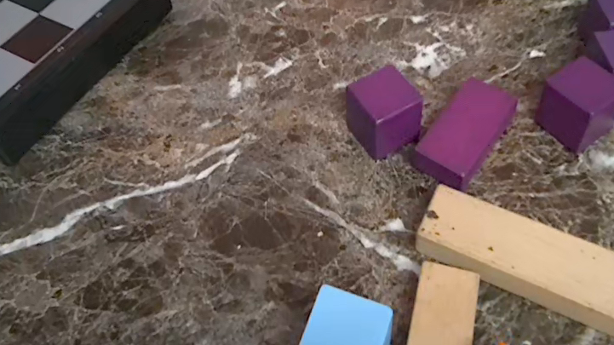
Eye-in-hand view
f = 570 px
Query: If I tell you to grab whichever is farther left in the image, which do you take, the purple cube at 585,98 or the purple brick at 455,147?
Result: the purple brick
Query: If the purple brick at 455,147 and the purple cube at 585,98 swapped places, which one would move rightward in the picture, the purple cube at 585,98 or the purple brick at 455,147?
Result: the purple brick
